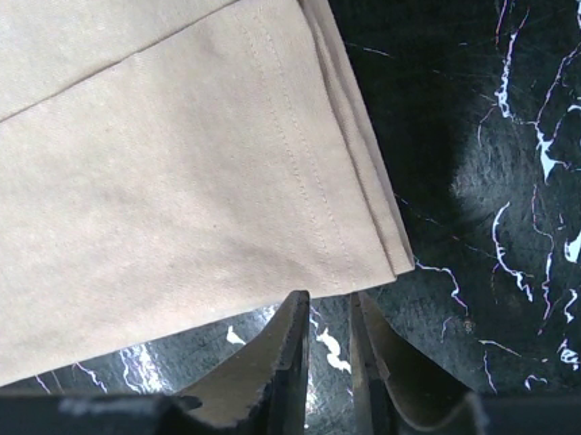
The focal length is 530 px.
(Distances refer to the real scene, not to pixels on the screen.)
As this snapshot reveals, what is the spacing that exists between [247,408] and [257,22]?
148mm

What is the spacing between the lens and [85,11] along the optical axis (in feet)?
0.654

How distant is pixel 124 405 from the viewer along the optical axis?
0.035 meters

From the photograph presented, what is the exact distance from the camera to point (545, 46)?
171mm

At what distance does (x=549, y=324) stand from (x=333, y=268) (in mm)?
87

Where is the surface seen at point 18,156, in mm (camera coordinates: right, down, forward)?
(-108, -24, 220)

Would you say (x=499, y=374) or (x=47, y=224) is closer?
(x=499, y=374)

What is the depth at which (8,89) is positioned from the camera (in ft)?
0.701

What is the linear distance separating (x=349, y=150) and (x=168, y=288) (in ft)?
0.308

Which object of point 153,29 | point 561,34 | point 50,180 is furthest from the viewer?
point 50,180

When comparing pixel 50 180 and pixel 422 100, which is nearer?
pixel 422 100

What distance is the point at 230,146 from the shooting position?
20.1cm

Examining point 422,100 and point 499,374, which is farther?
point 499,374

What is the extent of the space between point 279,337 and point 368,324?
2.1 centimetres

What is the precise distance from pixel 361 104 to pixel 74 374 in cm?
17.7

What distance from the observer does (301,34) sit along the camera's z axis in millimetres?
185

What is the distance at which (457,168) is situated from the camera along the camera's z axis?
0.187 metres

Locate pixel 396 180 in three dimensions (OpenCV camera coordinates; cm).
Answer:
(3.9, -1.4, 19.3)

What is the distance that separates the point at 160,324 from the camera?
226 millimetres

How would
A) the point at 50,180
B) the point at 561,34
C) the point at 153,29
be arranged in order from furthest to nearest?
the point at 50,180
the point at 153,29
the point at 561,34

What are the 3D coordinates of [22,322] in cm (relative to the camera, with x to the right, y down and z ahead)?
(-11.8, 4.6, 24.1)

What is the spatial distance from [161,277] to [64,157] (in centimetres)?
6.1

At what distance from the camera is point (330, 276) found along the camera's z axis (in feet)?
0.663
